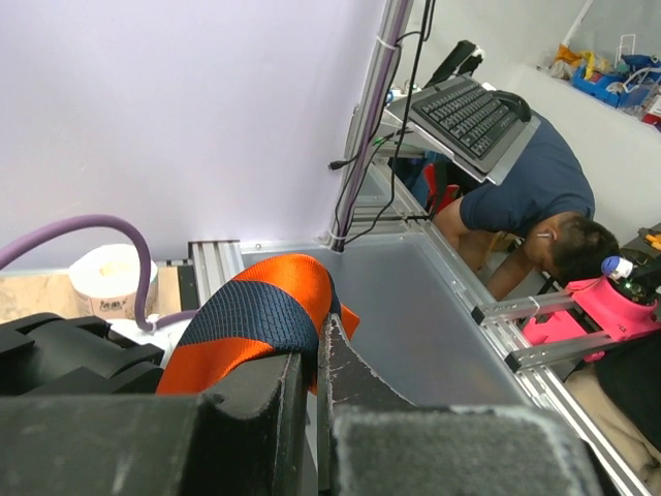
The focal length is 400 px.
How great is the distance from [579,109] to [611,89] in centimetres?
16.3

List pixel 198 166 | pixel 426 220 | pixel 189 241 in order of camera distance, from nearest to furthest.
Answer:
pixel 198 166 < pixel 189 241 < pixel 426 220

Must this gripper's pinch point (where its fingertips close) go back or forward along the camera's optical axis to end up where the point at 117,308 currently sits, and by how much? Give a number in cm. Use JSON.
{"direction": "forward", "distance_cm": 40.3}

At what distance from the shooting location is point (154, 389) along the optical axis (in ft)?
0.85

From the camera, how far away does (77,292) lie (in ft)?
1.76

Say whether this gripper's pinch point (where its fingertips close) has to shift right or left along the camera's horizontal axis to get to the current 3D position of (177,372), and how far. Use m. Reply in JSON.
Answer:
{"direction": "left", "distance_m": 0.041}

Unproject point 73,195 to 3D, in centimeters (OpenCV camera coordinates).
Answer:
(-42.8, -9.0, 64.7)

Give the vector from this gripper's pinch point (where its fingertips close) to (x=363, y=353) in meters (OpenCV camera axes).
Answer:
(0.052, 0.148, 0.531)

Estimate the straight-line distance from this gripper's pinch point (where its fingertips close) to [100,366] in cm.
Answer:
17.4

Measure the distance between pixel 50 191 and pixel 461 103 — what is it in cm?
68.2

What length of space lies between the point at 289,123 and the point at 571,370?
29.26 inches

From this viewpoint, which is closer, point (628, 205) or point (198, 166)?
point (198, 166)

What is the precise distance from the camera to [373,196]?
42.90 inches

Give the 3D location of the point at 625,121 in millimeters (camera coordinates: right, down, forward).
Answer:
(1413, -637, 1950)

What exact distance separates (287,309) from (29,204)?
2.320 feet

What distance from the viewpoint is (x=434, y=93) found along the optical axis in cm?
66.2

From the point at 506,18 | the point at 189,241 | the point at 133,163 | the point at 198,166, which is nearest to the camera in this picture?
the point at 133,163

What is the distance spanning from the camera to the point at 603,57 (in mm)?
2256

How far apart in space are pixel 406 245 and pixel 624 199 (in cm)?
158.7

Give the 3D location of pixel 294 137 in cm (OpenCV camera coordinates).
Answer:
(-7.5, -20.1, 71.3)

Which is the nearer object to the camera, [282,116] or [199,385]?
[199,385]

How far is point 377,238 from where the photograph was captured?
3.119 feet

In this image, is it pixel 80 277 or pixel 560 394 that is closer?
pixel 80 277

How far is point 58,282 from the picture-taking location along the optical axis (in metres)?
0.66

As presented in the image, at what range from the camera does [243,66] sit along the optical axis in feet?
1.99

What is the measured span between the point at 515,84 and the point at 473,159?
2333 millimetres

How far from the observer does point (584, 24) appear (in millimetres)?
2317
